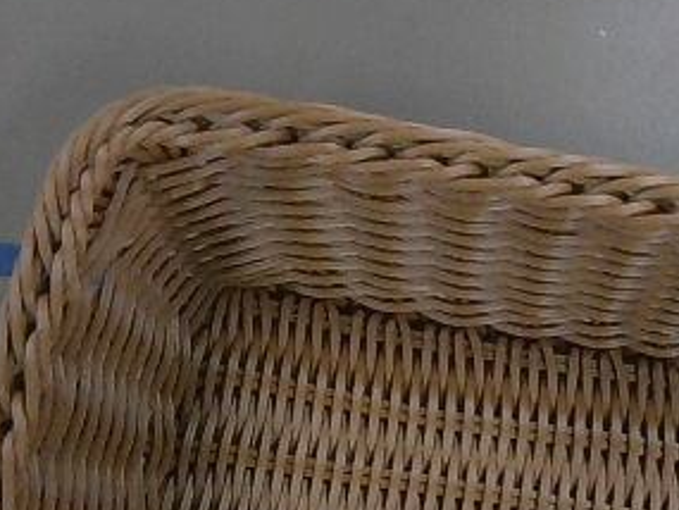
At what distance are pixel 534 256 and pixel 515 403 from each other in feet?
0.16

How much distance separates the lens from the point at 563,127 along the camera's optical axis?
354mm

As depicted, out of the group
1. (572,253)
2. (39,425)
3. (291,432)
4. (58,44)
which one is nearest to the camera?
(39,425)

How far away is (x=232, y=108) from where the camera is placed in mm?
286

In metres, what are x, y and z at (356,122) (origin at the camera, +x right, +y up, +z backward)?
(0.004, 0.033, -0.283)

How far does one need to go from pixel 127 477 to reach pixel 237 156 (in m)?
0.09

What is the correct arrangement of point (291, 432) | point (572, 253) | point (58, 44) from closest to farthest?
point (572, 253)
point (291, 432)
point (58, 44)

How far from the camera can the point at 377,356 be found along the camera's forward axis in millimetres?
328

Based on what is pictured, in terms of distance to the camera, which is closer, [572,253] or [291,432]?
[572,253]

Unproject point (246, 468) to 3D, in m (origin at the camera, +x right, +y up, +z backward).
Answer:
(-0.027, -0.061, -0.317)

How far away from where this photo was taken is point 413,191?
29.0cm

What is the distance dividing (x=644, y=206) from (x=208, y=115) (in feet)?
0.37

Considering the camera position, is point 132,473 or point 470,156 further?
point 132,473

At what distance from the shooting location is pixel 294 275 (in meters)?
0.33

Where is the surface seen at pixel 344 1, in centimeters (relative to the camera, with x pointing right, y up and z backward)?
(0.2, 8.1, -36.4)

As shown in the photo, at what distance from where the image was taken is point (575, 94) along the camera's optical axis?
35.7 cm

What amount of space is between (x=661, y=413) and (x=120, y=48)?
201mm

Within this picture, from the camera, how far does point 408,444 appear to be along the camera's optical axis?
1.041 feet

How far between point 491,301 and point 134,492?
0.11 meters

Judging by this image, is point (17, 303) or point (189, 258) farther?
point (189, 258)

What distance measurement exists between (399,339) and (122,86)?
0.12 meters

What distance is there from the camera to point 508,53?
36.0 centimetres

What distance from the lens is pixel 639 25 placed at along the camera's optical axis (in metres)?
0.36
